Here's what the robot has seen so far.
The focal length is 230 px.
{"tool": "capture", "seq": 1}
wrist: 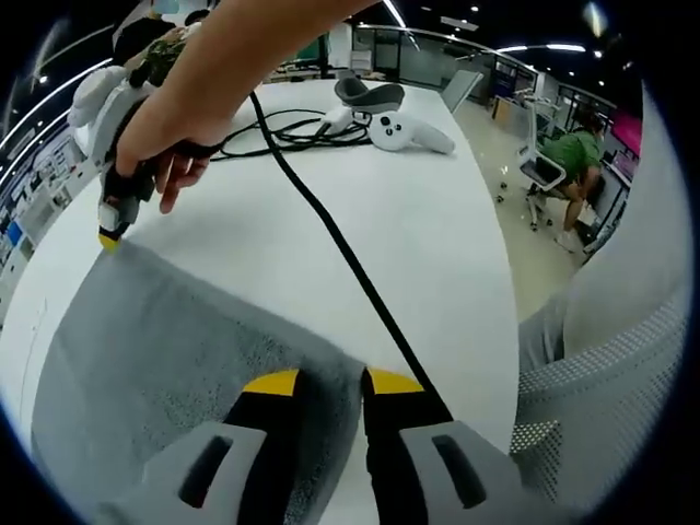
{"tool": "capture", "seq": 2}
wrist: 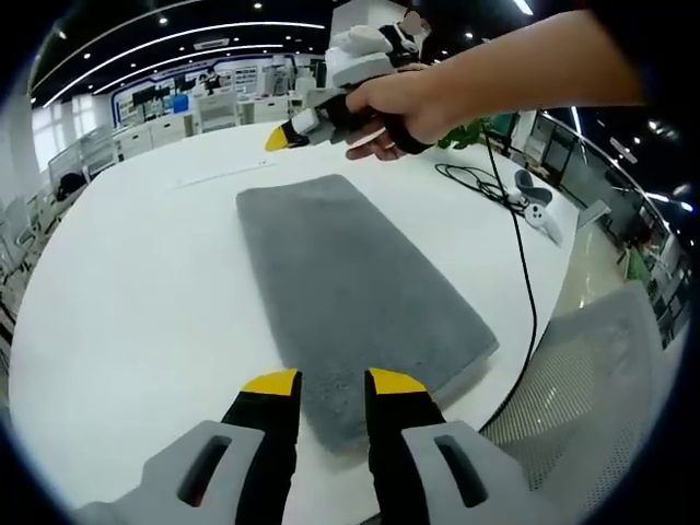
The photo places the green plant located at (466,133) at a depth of 0.523 meters.
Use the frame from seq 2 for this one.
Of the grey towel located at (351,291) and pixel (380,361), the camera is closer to pixel (380,361).
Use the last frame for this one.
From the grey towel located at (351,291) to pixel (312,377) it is 0.094 meters.
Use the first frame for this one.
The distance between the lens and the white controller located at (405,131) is 0.289 meters.
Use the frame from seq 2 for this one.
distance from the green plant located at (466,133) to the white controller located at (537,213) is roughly 0.302 meters
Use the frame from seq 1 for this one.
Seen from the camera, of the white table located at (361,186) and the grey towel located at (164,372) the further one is the white table.
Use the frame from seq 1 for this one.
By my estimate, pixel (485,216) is 0.222 meters from the camera.
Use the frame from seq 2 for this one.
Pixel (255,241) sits 0.270 meters from the camera.
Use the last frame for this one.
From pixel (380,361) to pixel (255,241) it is 0.199 meters.
